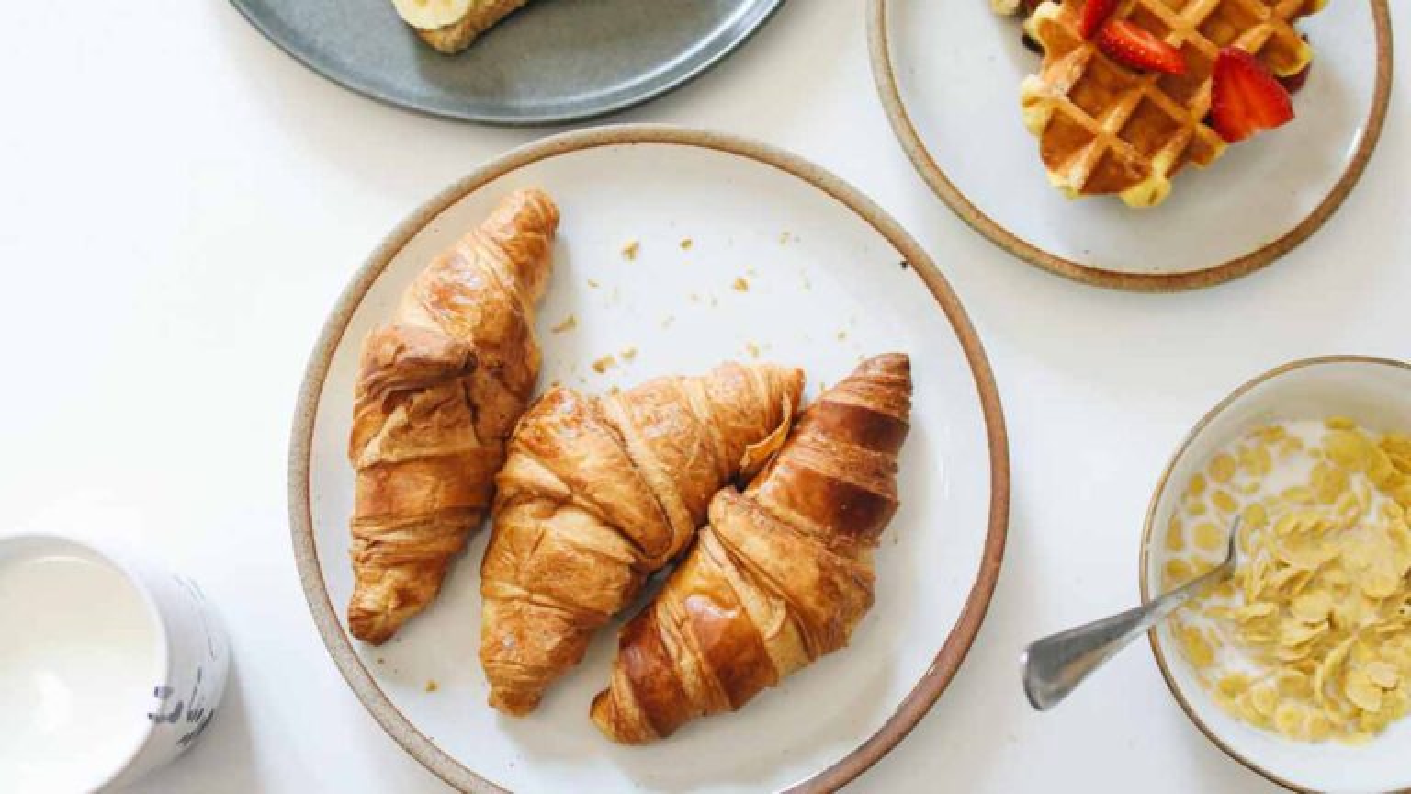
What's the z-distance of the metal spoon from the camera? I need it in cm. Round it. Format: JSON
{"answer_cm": 65}
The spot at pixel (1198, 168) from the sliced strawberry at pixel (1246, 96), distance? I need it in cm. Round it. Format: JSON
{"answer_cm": 3}
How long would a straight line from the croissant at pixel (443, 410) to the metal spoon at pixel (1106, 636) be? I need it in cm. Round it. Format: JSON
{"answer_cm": 23}
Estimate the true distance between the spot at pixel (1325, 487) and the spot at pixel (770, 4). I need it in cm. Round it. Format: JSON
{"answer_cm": 26}
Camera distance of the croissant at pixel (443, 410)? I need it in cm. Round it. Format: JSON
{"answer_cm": 68}
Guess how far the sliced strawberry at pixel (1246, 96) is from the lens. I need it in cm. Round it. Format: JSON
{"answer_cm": 71}
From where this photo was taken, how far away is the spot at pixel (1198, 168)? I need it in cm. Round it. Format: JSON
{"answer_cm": 73}
